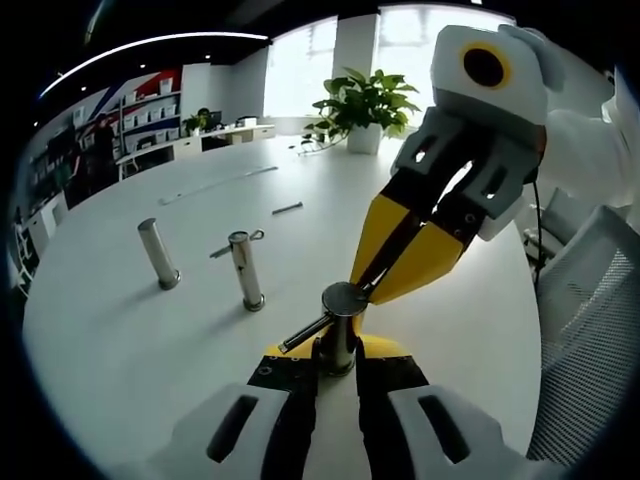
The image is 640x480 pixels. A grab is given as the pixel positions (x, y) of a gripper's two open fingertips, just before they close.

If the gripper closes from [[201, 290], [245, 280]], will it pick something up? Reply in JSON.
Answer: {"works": false, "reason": "finger_hits_object"}

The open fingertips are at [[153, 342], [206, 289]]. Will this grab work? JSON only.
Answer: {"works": false, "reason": "misses"}

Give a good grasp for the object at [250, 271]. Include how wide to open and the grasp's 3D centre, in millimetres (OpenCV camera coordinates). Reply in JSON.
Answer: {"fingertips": [[218, 298], [267, 254]], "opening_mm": 53, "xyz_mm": [-61, 21, 138]}

